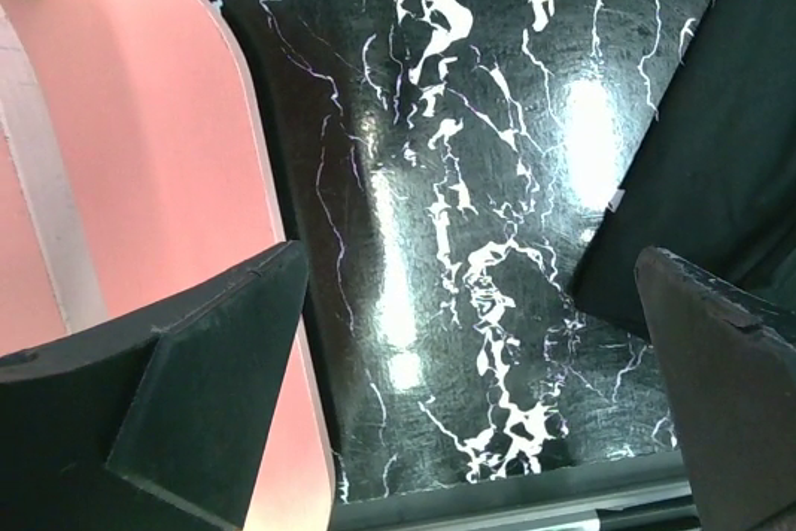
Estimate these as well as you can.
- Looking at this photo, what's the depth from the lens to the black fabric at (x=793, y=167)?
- 33.8 cm
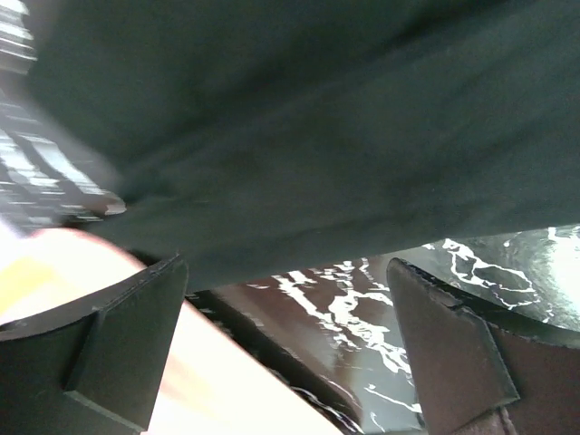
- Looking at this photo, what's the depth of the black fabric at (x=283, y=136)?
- 18.0 cm
